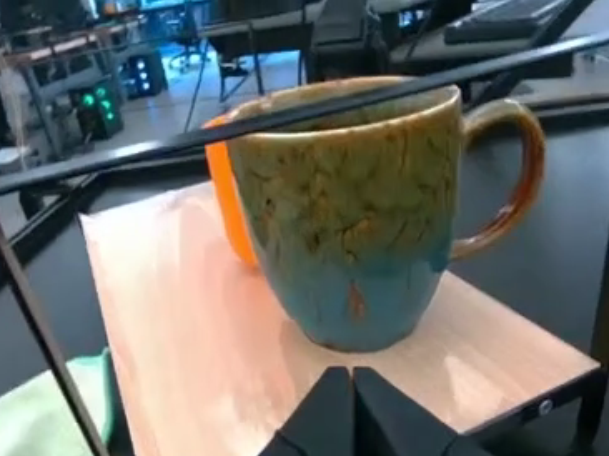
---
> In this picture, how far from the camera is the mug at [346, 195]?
20.8 centimetres
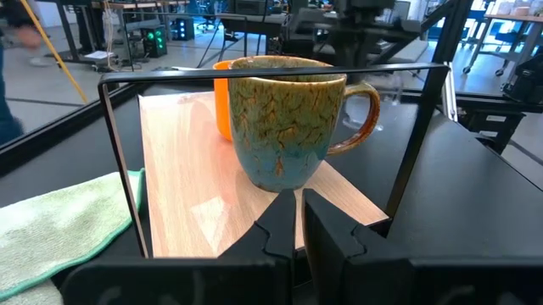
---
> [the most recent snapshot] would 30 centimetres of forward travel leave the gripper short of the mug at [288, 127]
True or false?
False
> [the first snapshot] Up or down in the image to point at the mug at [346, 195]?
Up
